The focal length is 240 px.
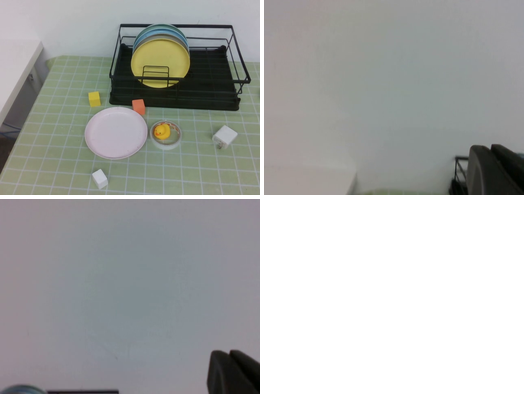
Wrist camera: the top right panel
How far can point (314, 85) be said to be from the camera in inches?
29.70

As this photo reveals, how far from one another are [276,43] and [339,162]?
437 millimetres

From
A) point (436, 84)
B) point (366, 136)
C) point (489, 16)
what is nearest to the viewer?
point (489, 16)

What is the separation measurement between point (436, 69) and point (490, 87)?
0.565 feet

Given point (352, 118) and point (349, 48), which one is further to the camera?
point (352, 118)

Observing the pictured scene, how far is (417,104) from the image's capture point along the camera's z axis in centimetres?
76.3

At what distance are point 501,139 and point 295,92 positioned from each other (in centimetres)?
66.7

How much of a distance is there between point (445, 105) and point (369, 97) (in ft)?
0.78

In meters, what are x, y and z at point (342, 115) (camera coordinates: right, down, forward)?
(-0.160, 0.049, 0.785)

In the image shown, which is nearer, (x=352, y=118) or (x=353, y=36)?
(x=353, y=36)

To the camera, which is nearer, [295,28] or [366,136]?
[295,28]

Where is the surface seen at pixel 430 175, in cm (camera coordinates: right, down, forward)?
(13.3, 26.3, 86.0)

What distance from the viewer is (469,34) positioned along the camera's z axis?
0.68 metres

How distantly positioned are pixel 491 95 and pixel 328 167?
596mm

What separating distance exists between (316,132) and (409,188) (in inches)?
14.99

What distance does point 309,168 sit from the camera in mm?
880

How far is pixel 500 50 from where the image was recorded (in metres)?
0.69

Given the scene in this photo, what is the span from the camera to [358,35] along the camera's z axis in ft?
2.28

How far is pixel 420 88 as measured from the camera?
74.1cm

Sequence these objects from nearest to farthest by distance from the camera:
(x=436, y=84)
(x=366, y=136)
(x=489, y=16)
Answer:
(x=489, y=16), (x=436, y=84), (x=366, y=136)

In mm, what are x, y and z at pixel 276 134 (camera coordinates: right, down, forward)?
(-385, 113, 823)

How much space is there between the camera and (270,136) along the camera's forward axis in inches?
32.60

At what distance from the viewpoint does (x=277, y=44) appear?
0.72 metres
